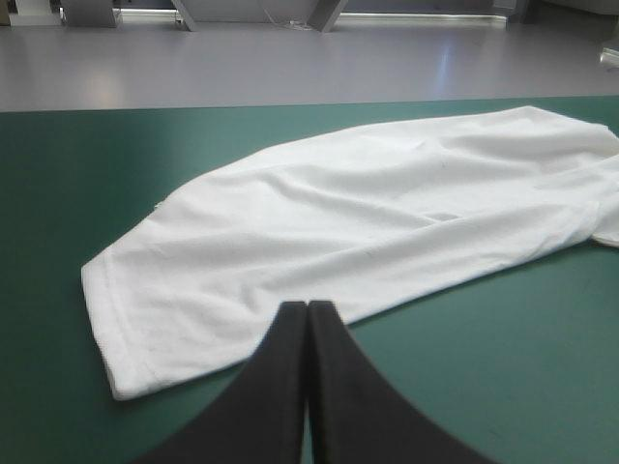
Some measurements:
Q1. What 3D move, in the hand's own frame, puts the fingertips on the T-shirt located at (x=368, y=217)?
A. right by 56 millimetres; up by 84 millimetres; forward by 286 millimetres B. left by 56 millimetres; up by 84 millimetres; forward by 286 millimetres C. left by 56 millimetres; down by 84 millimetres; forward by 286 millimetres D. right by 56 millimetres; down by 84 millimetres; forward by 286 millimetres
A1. D

